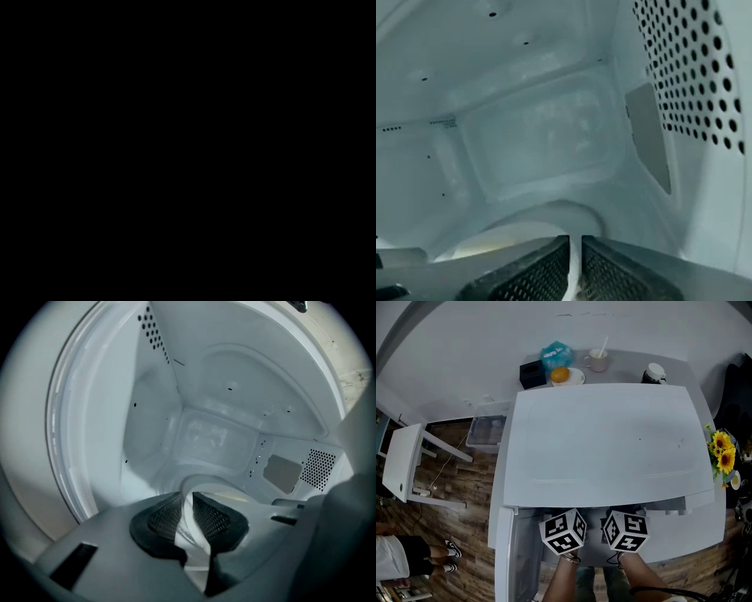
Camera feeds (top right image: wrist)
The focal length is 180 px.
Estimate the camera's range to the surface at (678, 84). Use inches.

The camera is 2in from the surface at (678, 84).

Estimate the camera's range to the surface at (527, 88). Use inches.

The camera is 11in from the surface at (527, 88).

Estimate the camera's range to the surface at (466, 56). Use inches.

The camera is 6in from the surface at (466, 56).

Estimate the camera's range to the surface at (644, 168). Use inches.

The camera is 7in from the surface at (644, 168).

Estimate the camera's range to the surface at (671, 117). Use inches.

The camera is 3in from the surface at (671, 117).

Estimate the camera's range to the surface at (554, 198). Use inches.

The camera is 11in from the surface at (554, 198).

